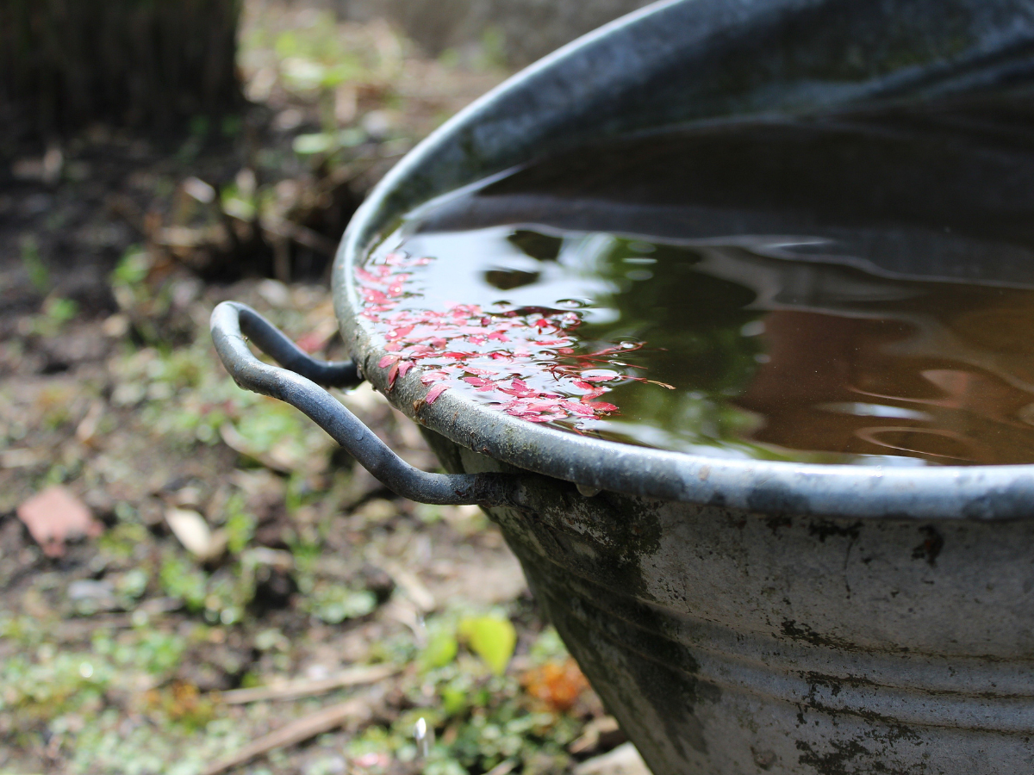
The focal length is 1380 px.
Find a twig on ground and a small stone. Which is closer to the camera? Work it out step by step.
Twig on ground: pixel (310, 685), depth ≈ 72.6 cm
Small stone: pixel (57, 518), depth ≈ 84.2 cm
Compare the depths: 72.6 < 84.2
Closer: twig on ground
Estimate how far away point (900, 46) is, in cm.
70.3
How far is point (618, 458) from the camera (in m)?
0.407
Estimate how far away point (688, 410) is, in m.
0.450
